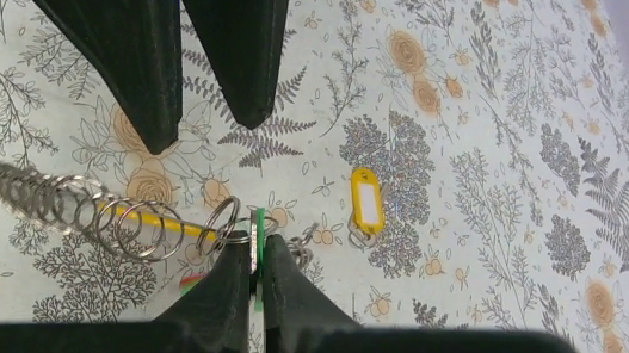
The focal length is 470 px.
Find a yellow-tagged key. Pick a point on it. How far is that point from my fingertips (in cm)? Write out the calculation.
Where the fingertips would meet: at (258, 245), depth ≈ 14.9 cm
Yellow-tagged key: at (367, 192), depth ≈ 32.6 cm
Forward = object depth − fingertip depth = 32.6 − 14.9 = 17.7 cm
Right of the fingertips ≈ 7.5 cm
Down from the fingertips ≈ -1.4 cm
Total distance = √(forward² + right² + down²) = √(17.7² + 7.5² + (-1.4)²) = 19.3 cm
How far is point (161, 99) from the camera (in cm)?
11.3
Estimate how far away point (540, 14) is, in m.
0.51
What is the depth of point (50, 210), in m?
0.23
